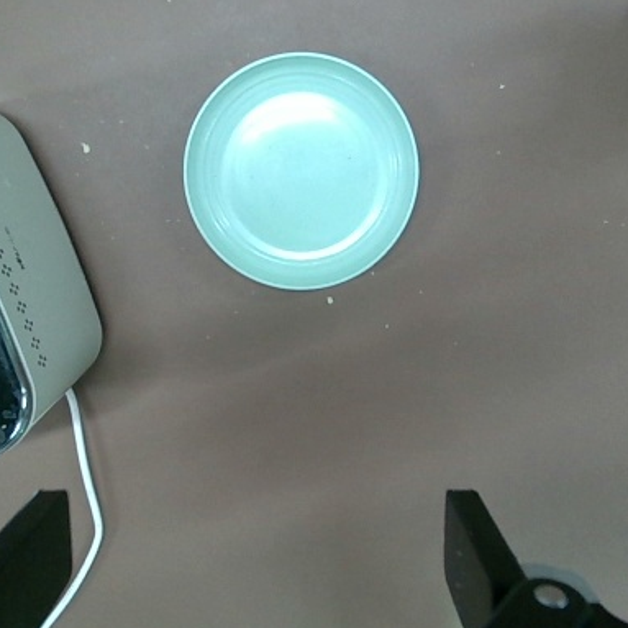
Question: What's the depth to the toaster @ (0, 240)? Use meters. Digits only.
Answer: 0.429

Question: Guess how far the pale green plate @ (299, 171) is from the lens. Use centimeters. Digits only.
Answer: 55.1

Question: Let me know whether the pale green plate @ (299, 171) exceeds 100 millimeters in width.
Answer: yes

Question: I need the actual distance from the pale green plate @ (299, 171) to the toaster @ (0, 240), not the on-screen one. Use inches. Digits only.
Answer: 9.6

